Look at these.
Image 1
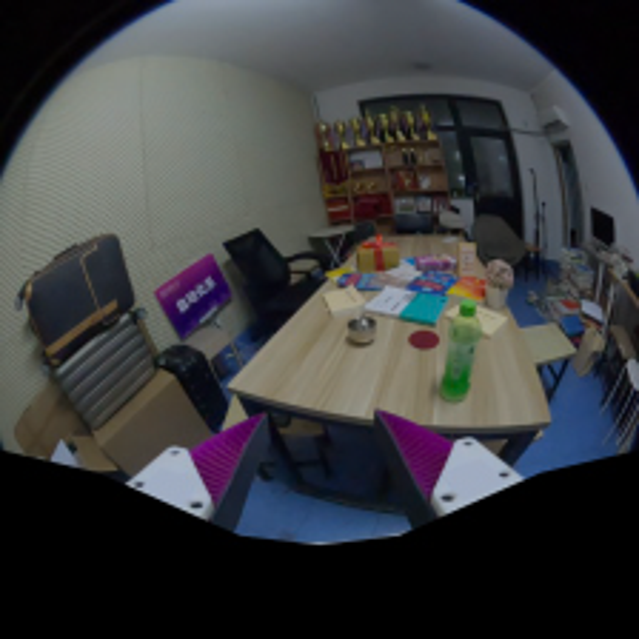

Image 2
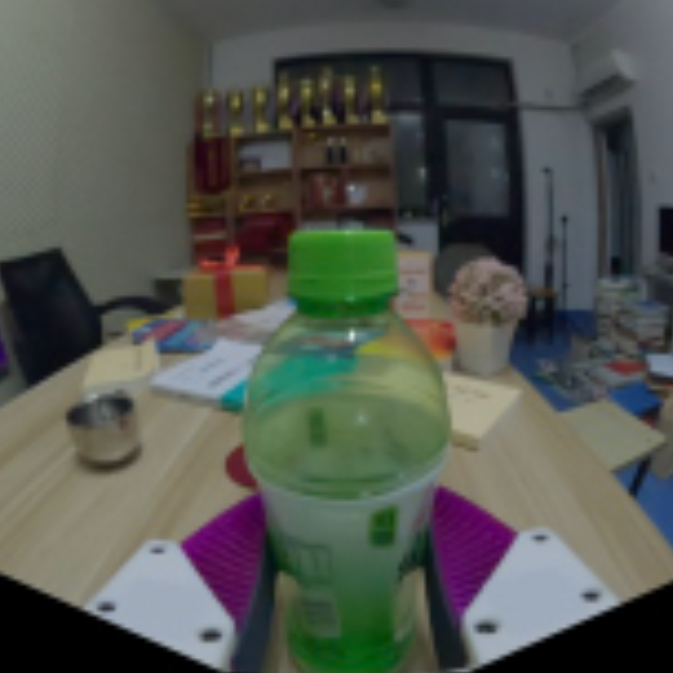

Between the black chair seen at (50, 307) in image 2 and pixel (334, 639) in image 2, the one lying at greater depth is the black chair seen at (50, 307) in image 2.
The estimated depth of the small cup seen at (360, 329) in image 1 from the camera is 70.1cm.
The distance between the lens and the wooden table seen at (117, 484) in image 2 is 30.5cm.
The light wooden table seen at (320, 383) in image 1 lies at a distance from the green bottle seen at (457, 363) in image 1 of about 31.7cm.
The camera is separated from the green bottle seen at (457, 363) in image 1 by 41.3cm.
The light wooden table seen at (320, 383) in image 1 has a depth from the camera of 58.4cm.
